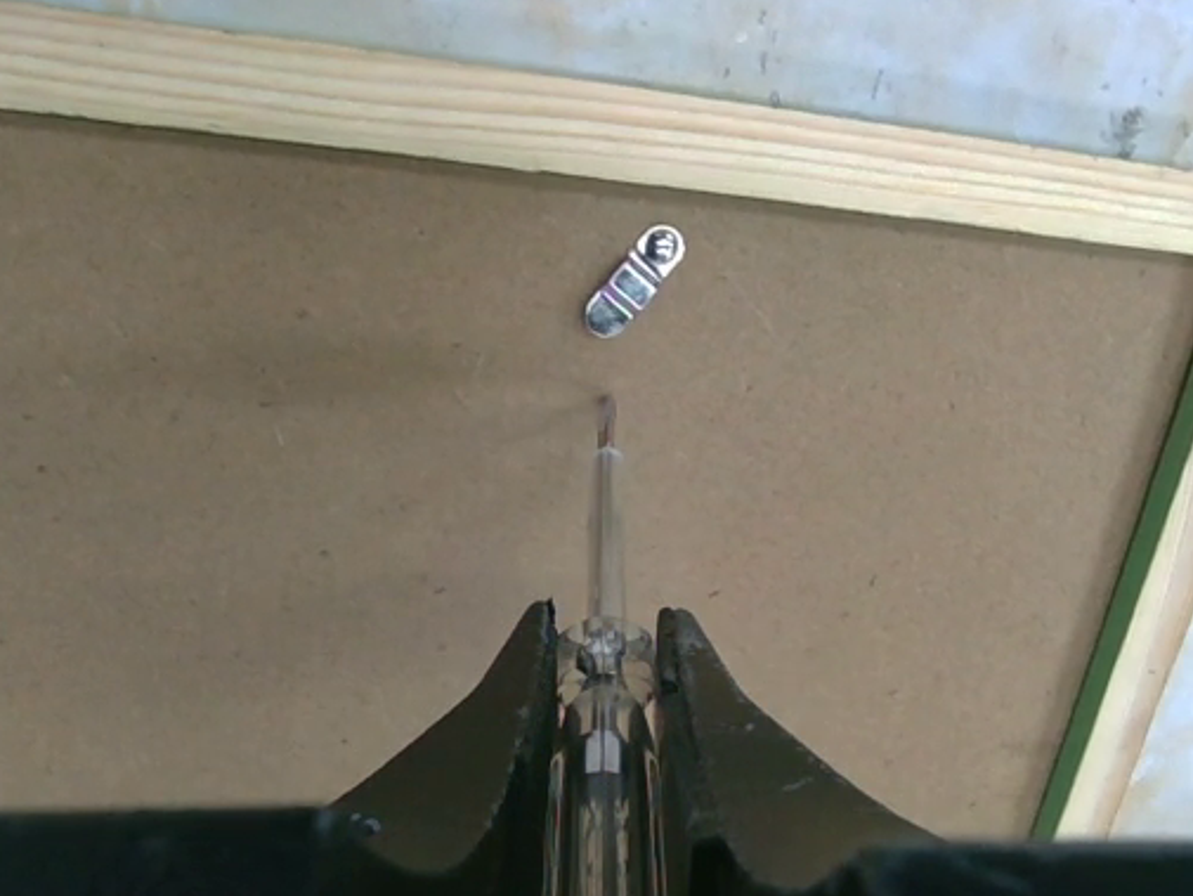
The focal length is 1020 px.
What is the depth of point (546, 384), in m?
0.191
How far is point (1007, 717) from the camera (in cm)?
24.0
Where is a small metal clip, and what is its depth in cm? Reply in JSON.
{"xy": [657, 254], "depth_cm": 18.5}
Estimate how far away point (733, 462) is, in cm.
20.4
